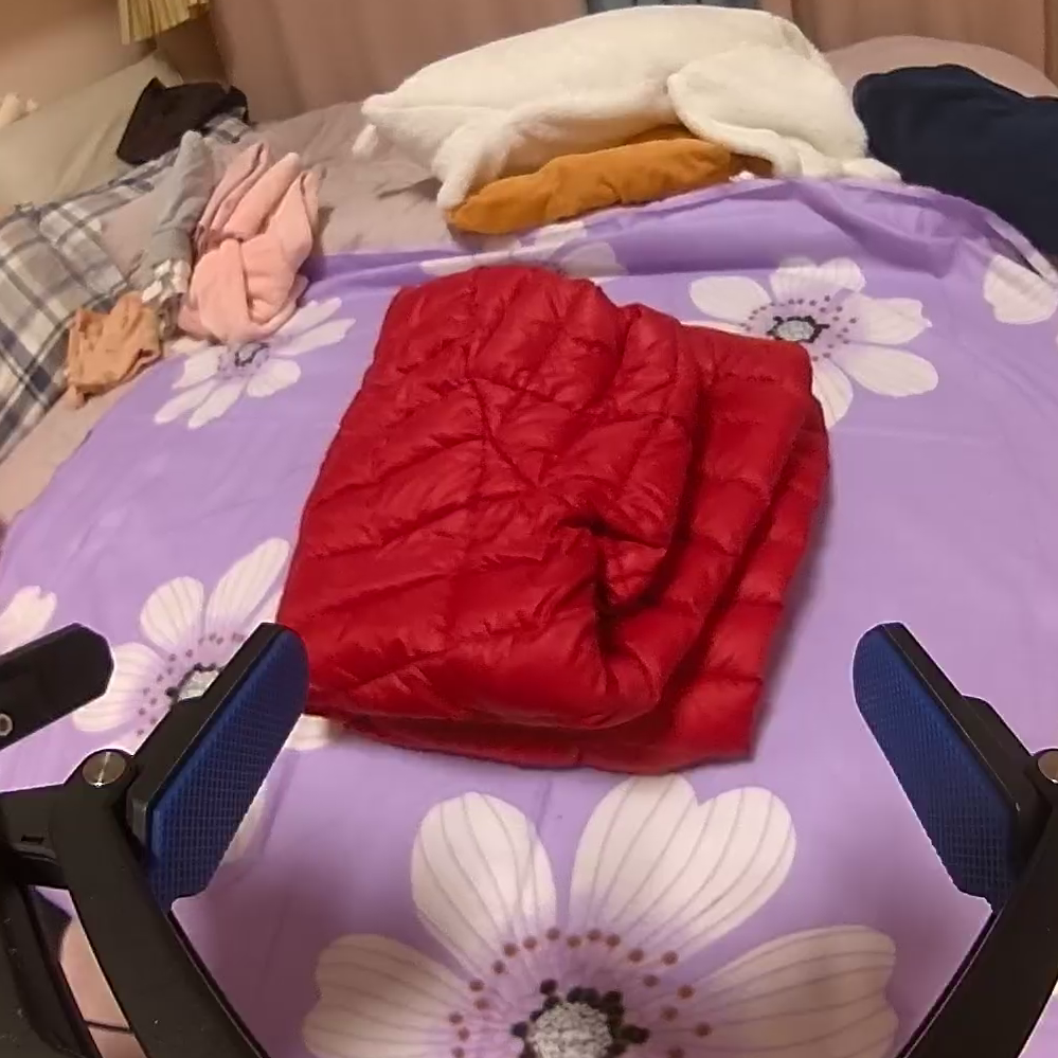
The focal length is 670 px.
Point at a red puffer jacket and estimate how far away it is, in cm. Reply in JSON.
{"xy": [556, 519], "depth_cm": 23.1}
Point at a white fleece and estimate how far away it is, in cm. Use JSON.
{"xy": [733, 74], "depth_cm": 55.7}
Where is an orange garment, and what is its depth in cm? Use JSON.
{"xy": [662, 161], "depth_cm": 56.1}
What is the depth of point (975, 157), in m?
0.455
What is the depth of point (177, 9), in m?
1.102
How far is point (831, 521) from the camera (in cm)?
33.1
